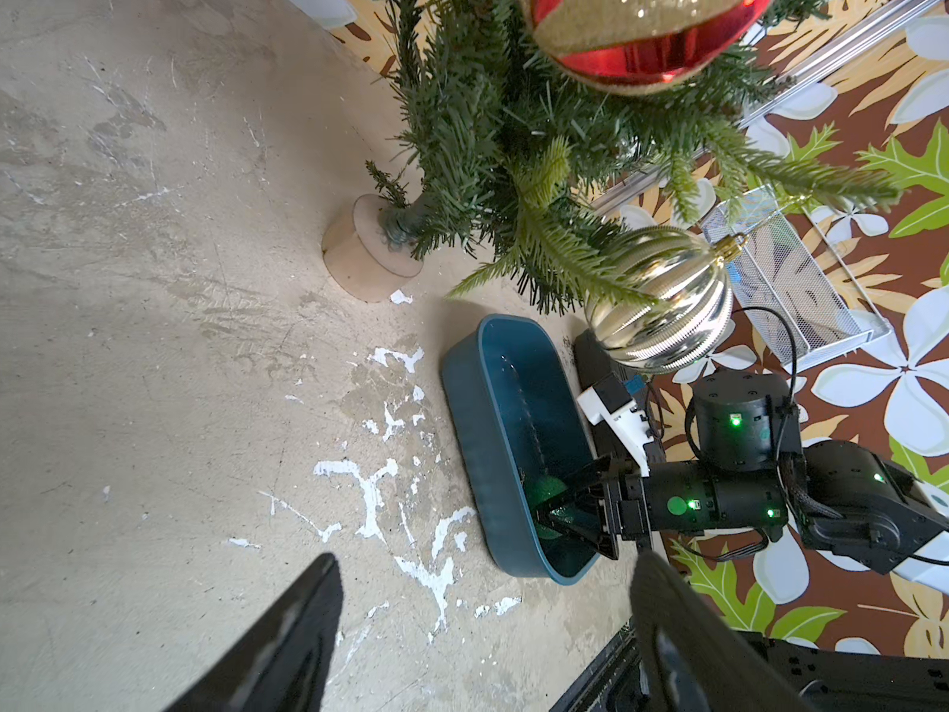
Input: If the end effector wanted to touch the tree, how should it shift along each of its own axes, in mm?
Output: 14mm right / 87mm up / 163mm forward.
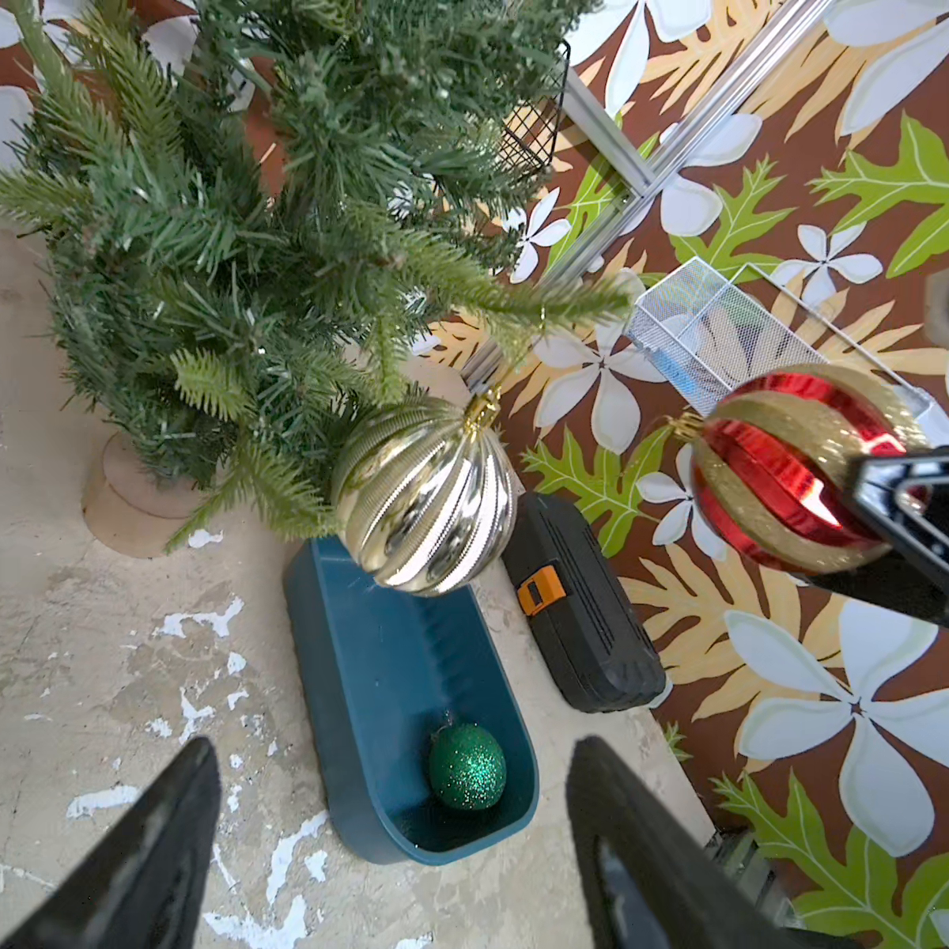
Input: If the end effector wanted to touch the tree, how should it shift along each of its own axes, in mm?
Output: 68mm left / 52mm up / 154mm forward.
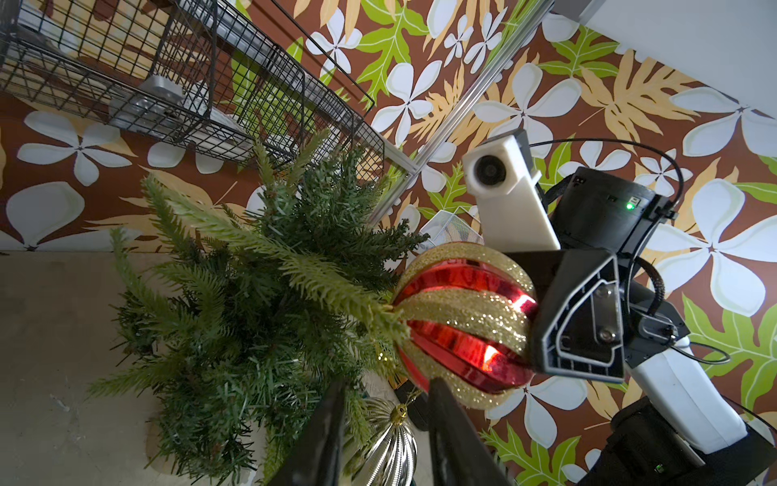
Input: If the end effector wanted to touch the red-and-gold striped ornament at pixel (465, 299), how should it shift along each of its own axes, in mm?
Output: 32mm right / 17mm up / 27mm forward.
